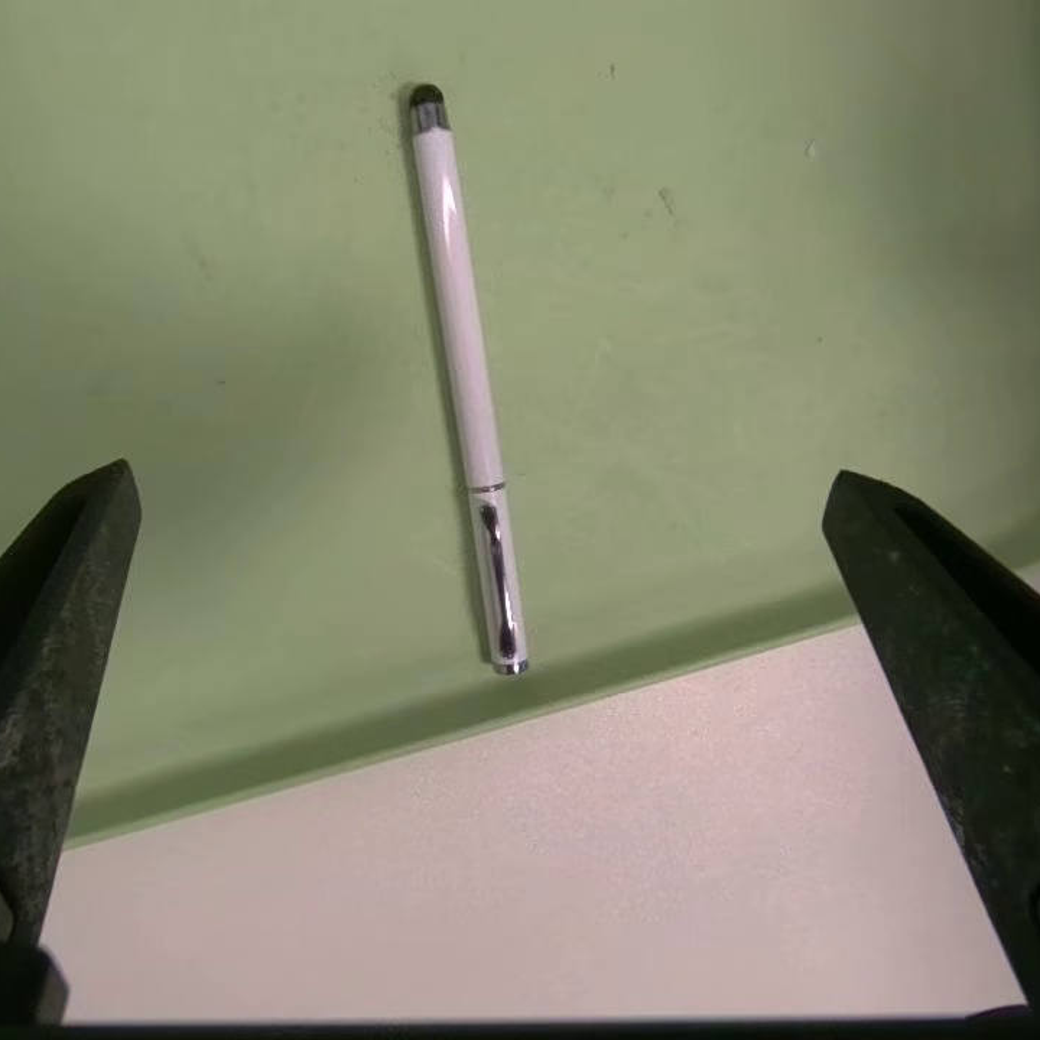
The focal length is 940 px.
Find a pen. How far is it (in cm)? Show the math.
Location: (464, 380)
Edge pixels: (421, 85), (512, 675)
Span in pixels = sqrt((512 - 421)^2 + (675 - 85)^2) = 597 px
Real span ≈ 14.0 cm
Distance = focal length * real span / span in pixels = 940 * 14.0 / 597 = 22.0 cm
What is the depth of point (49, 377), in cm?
21.3
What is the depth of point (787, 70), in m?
0.226
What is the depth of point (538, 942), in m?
0.256
